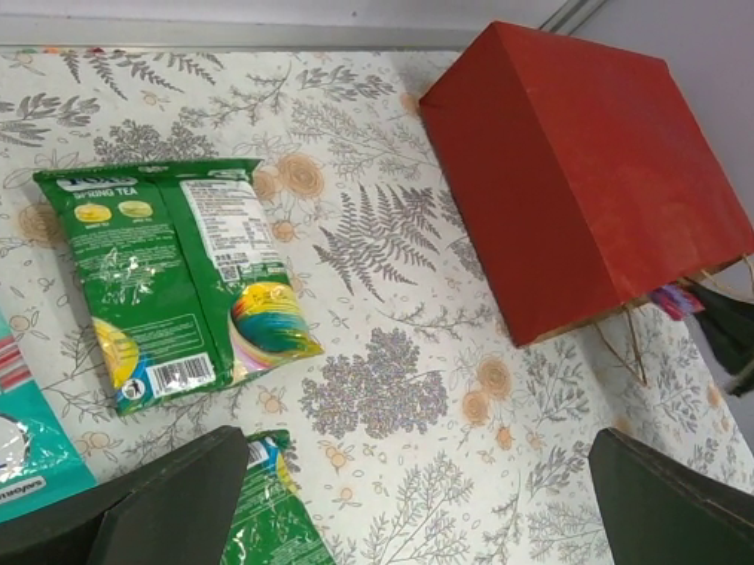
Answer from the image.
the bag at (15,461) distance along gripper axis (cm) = 6.1
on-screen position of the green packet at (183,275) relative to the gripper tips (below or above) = above
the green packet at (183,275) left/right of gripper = left
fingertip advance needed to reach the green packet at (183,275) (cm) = 18.5
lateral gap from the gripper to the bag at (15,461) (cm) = left by 20.0
